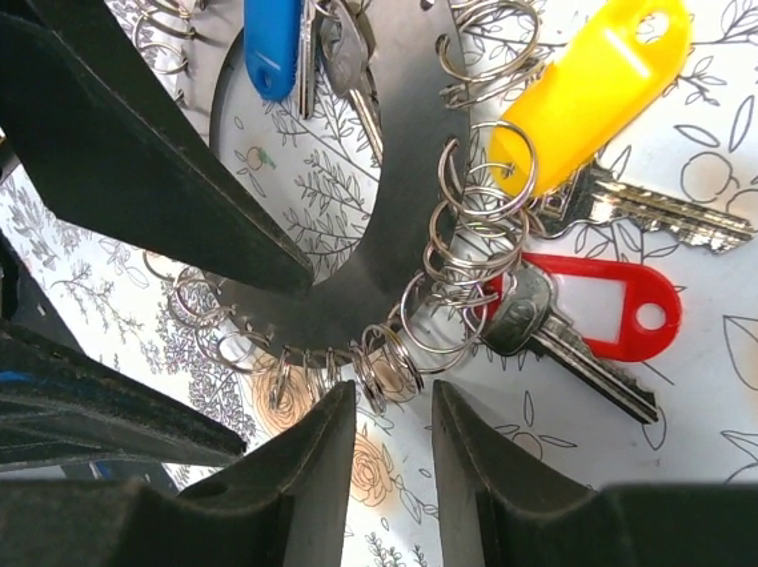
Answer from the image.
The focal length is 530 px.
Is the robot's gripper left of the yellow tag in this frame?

Yes.

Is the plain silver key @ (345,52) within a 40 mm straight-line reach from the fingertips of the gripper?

No.

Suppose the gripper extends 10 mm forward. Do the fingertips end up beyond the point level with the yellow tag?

No.

